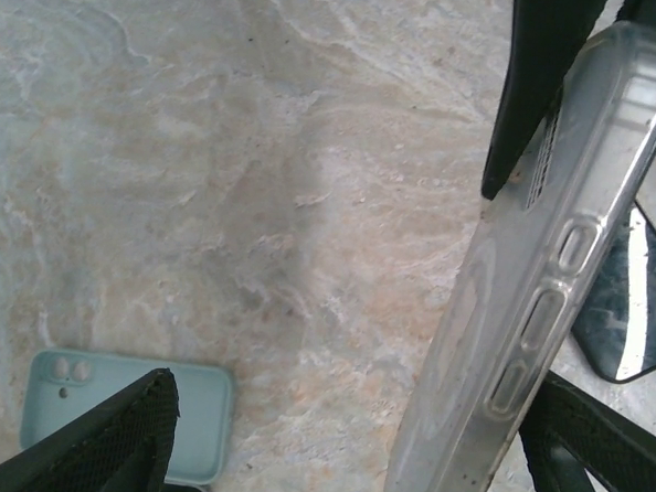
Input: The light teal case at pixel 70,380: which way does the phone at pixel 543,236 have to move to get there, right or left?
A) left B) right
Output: A)
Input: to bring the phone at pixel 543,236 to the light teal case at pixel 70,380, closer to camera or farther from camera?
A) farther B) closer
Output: A)
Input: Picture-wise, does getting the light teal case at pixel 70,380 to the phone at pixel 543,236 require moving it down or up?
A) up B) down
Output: A)
